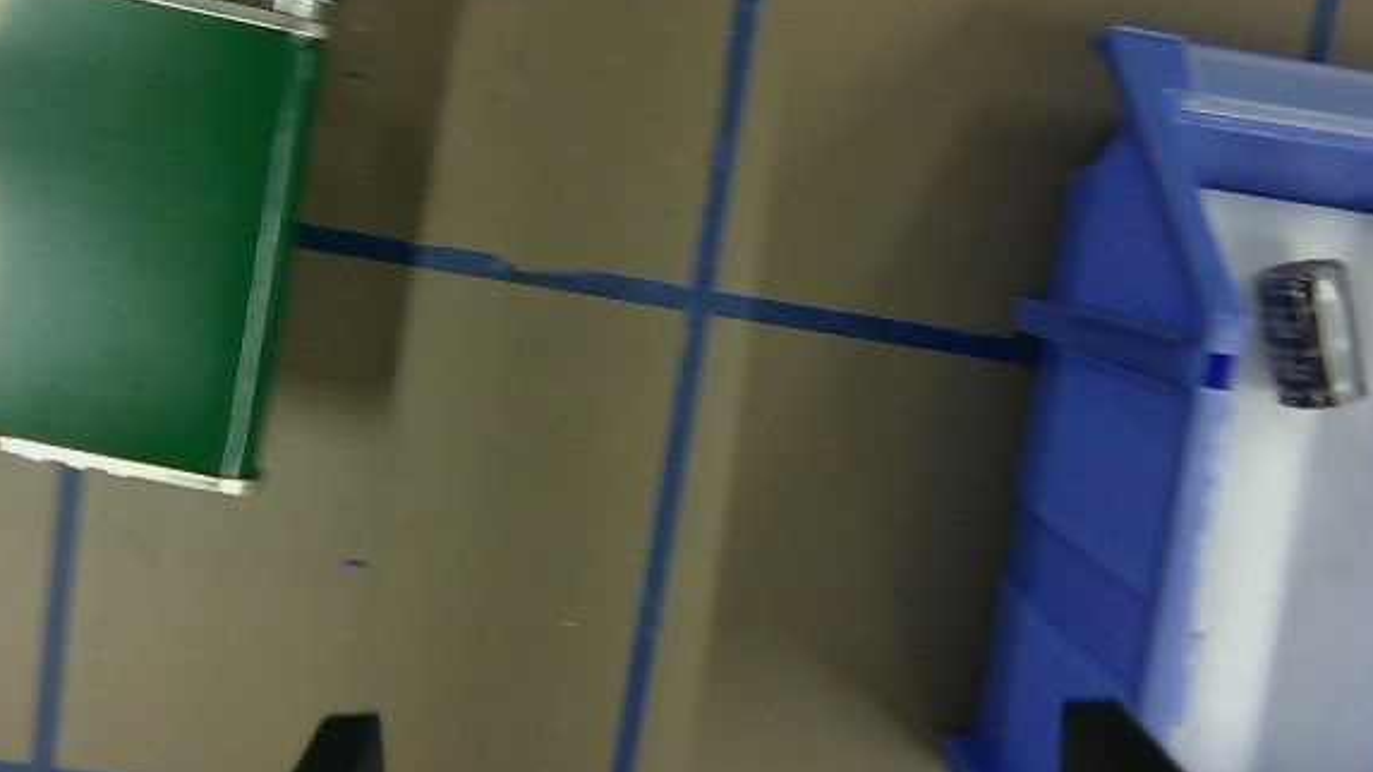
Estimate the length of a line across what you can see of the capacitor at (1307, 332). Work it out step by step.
Actual size ~ 6.0 cm
Edge pixels: (1297, 263), (1319, 407)
Size in the image = sqrt((1319 - 1297)**2 + (407 - 263)**2) = 146 px
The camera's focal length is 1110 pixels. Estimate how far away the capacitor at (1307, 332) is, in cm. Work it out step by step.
Distance from the camera = focal length * actual size / size in the image = 1110 * 6.0 / 146 = 45.6 cm
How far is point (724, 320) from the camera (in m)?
0.45
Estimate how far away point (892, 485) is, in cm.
46.7
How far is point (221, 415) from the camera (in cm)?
37.7
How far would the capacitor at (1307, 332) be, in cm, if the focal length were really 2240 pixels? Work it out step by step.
Distance from the camera = focal length * actual size / size in the image = 2240 * 6.0 / 146 = 92.1 cm
